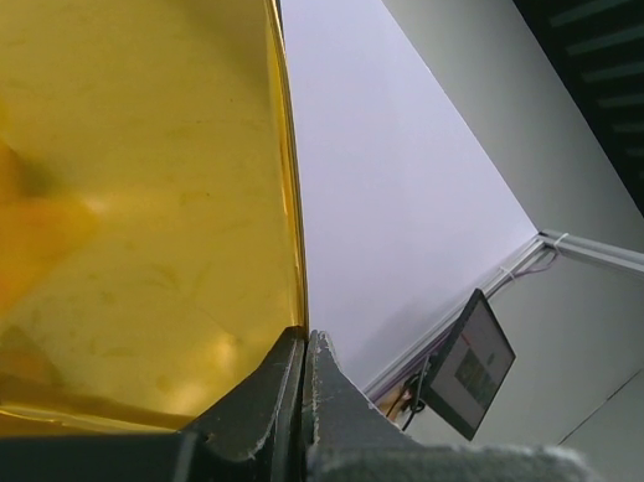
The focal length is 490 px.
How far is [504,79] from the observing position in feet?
7.17

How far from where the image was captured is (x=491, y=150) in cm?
223.1

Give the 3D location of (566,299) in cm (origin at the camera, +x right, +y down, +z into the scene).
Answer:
(127.7, 30.5, 247.7)

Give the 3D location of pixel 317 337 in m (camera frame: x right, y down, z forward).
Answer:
(-0.001, 0.026, 0.129)

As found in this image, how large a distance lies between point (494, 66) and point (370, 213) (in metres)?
1.67

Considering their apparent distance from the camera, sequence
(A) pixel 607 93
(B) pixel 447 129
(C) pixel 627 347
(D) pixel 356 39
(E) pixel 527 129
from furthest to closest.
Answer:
(C) pixel 627 347
(E) pixel 527 129
(A) pixel 607 93
(B) pixel 447 129
(D) pixel 356 39

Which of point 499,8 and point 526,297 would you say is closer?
point 499,8

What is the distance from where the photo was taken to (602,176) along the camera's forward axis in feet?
7.75

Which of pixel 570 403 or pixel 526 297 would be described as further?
pixel 570 403

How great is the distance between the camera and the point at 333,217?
0.83 meters

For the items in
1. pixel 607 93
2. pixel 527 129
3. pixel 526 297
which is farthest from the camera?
pixel 526 297

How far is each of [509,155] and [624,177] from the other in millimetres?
641

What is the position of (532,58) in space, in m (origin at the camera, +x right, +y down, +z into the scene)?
(0.963, -0.832, 2.195)

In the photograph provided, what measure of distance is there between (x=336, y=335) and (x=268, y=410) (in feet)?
2.62

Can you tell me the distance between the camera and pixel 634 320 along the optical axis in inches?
101.78

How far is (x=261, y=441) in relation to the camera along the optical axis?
0.217 feet

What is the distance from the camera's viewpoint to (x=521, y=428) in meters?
2.58

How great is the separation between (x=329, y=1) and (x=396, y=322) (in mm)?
552

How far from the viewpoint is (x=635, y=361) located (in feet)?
8.68

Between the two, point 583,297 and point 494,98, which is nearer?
point 494,98

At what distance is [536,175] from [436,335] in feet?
5.57

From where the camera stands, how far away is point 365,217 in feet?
2.75

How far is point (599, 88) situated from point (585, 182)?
1.539 ft
